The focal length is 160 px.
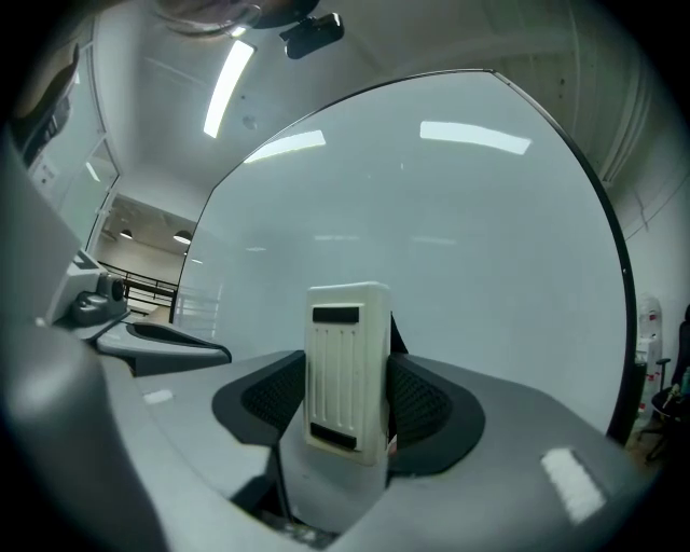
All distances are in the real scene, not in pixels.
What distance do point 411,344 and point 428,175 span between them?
0.651ft

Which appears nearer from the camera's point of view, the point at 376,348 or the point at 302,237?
the point at 376,348

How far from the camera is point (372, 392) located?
0.248ft

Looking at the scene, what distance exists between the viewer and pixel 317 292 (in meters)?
0.10

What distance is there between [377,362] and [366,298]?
1.41 inches

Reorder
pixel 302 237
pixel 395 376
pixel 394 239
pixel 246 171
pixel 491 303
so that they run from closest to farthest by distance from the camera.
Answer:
pixel 395 376 → pixel 491 303 → pixel 394 239 → pixel 302 237 → pixel 246 171

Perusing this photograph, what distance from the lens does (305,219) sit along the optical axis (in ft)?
0.82

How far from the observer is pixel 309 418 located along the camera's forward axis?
0.09 meters

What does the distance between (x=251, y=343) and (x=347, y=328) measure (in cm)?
23.2

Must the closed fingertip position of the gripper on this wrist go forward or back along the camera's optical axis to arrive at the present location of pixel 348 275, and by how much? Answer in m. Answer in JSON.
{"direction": "forward", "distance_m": 0.082}

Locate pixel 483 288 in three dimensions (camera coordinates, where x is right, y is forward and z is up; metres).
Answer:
(0.124, 0.122, -0.014)

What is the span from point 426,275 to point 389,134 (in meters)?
0.25

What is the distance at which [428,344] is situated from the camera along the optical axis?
13.2 cm

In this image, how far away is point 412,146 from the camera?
199mm

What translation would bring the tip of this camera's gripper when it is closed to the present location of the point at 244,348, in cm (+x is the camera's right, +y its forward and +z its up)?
(-17.1, 13.6, -7.9)

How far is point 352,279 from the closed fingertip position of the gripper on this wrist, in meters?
0.09

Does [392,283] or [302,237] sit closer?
[392,283]

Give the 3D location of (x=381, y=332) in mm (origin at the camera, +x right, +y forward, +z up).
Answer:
(19, 84, -32)

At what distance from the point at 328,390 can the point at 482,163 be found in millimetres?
282

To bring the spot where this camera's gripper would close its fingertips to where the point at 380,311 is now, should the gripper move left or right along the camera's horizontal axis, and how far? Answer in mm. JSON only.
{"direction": "right", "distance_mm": 25}

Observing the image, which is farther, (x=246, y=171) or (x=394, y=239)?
(x=246, y=171)

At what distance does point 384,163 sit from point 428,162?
6.4 centimetres

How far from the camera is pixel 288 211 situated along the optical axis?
0.915 feet

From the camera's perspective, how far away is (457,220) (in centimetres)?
14.8

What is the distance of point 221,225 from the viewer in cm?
44.2

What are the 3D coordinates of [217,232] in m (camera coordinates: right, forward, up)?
(-0.424, 0.447, 0.134)

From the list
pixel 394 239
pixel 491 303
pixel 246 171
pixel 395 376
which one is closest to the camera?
pixel 395 376
